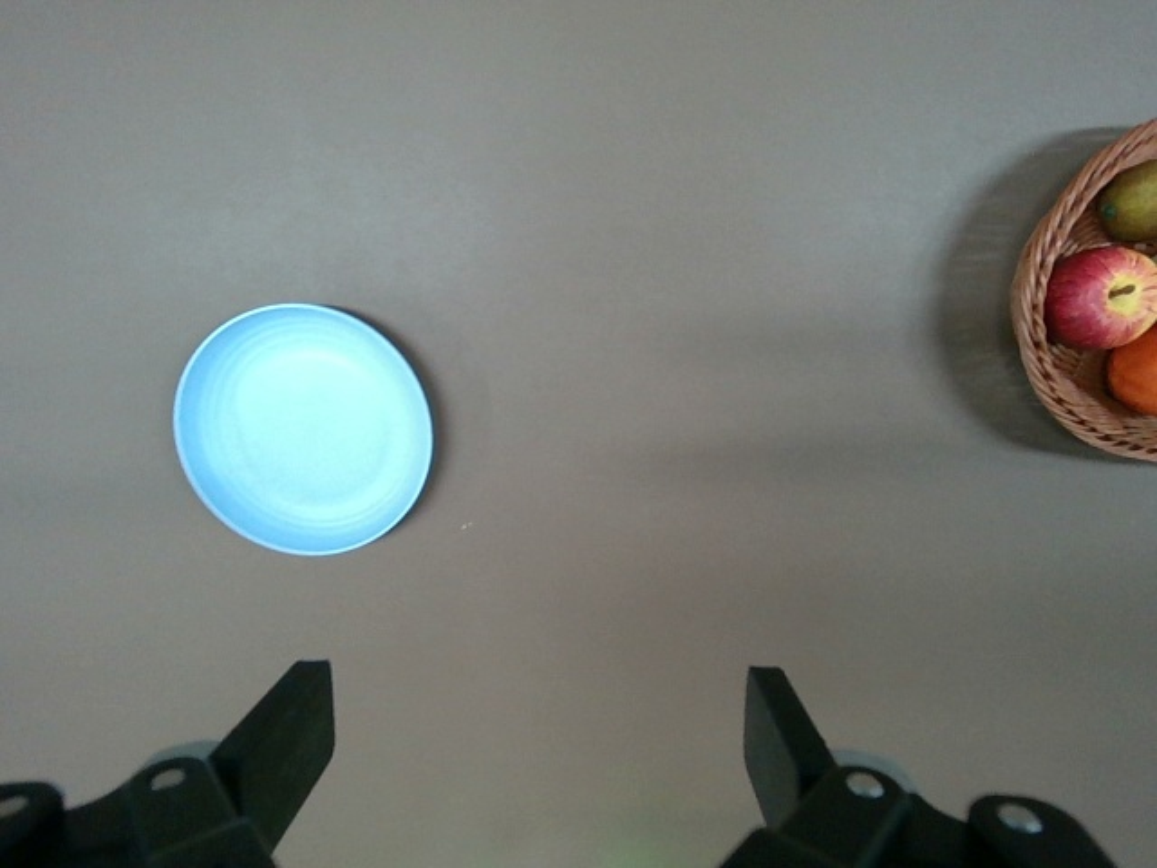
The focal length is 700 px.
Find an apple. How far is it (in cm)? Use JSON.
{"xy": [1103, 288], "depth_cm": 47.3}
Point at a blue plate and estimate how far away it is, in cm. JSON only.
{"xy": [302, 429], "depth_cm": 56.2}
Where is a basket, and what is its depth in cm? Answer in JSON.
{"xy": [1067, 378], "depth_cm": 53.9}
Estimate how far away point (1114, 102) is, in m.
0.517
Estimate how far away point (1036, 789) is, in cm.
64.5
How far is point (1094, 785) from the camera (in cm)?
64.5
